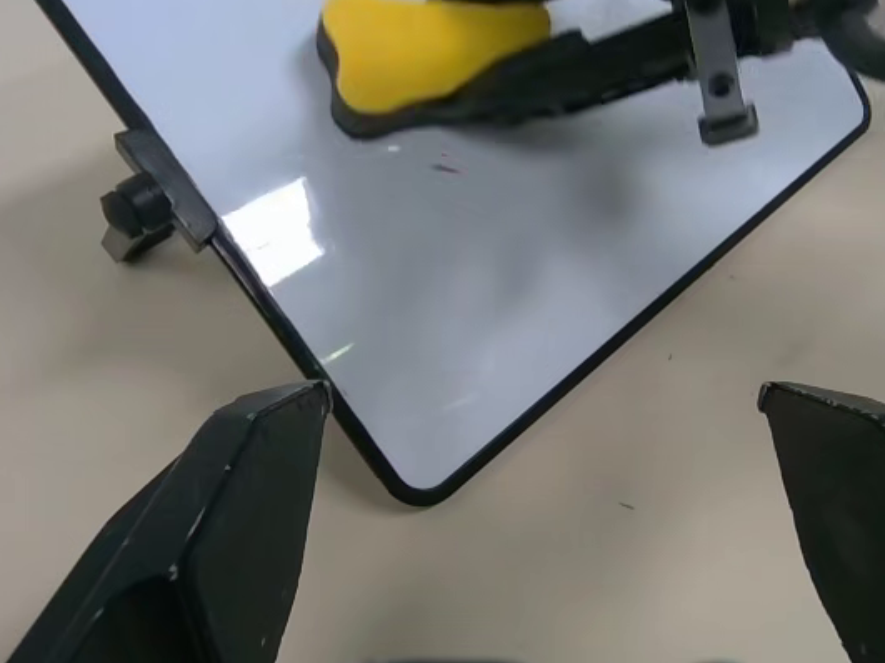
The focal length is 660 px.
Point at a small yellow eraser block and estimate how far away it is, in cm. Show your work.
Location: (404, 52)
Opposite edges: (428, 101), (438, 0)
Apparent size = √((438 − 428)² + (101 − 0)²) = 101 px
Physical size ≈ 2.9 cm
Depth = focal length × physical size / apparent size = 660 × 2.9 / 101 = 19.0 cm
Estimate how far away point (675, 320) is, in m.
0.229
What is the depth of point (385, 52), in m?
0.174
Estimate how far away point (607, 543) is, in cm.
18.2
